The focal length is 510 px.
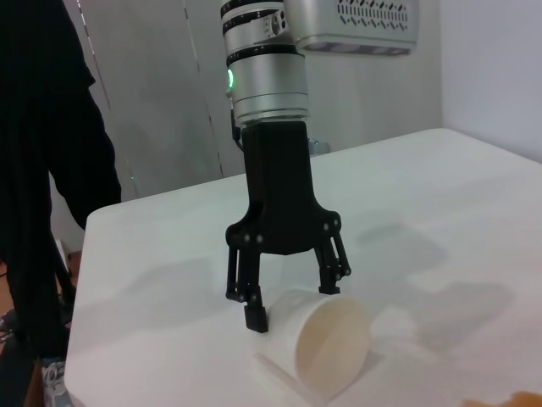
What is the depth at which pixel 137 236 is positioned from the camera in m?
0.651

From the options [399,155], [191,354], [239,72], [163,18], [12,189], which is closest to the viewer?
[239,72]

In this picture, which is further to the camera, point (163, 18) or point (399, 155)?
point (163, 18)

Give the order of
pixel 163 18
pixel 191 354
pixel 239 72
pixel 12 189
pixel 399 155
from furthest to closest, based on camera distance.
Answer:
pixel 163 18
pixel 12 189
pixel 399 155
pixel 191 354
pixel 239 72

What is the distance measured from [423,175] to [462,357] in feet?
1.212

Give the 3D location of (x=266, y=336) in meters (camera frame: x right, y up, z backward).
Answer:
(-0.007, -0.094, -0.366)

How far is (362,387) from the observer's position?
0.373m

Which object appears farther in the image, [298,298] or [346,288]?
[346,288]

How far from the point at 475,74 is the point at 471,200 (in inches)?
9.42

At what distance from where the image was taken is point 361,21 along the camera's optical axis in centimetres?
29.1

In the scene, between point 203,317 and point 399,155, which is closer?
point 203,317

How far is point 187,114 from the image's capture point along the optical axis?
6.591 ft

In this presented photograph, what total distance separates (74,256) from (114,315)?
5.863ft

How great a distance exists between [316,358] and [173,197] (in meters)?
0.456

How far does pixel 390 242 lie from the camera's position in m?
0.559

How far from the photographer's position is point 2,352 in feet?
4.973

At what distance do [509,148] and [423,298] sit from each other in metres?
0.391

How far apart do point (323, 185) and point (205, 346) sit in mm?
353

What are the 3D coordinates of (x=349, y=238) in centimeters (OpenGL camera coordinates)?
(8.2, -3.8, -57.9)

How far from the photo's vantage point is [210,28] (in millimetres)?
1902

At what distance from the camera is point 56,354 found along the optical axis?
4.824 ft

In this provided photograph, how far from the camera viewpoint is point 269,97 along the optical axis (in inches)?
12.89

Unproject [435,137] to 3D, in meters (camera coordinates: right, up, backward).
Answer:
(0.265, 0.112, -0.857)
